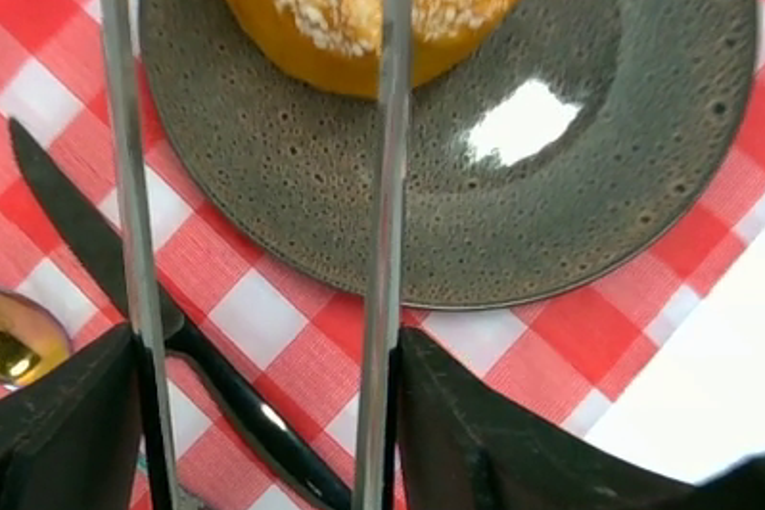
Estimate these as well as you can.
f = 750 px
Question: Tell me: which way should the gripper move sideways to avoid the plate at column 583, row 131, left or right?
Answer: left

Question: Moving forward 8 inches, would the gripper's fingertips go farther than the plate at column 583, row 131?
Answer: yep

